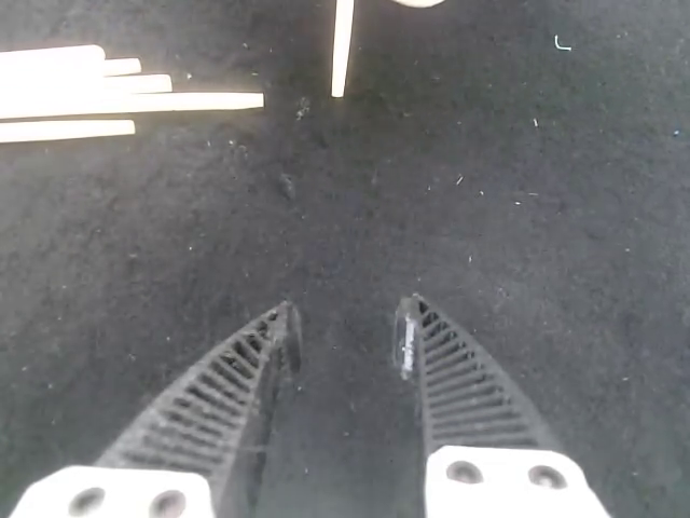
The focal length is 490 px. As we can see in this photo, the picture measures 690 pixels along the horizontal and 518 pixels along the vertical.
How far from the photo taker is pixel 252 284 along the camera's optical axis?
0.303 ft

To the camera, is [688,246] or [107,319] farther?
[688,246]

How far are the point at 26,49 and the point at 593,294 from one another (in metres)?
0.126

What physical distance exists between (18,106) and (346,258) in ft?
0.227

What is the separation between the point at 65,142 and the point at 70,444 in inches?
2.17

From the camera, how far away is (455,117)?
0.355 feet

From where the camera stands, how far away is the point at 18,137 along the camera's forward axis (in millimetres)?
93

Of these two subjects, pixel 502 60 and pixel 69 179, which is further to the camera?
pixel 502 60

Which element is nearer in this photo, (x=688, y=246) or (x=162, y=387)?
(x=162, y=387)

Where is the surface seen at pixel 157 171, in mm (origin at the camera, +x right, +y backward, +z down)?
(-35, -96, -16)

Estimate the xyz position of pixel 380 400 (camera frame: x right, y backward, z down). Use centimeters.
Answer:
(0.8, -9.0, 2.7)

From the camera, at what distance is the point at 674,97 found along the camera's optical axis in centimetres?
11.8

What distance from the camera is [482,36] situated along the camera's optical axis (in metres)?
0.115

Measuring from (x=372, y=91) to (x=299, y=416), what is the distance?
0.226 feet

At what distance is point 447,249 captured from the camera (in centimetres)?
10.0

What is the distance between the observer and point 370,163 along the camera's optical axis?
4.03 inches

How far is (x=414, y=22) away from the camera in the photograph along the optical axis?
11.3cm

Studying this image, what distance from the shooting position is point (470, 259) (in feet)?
0.329

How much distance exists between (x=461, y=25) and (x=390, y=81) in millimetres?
24

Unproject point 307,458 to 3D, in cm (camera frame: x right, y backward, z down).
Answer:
(-0.6, -8.6, 3.6)

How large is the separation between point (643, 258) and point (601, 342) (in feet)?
0.072
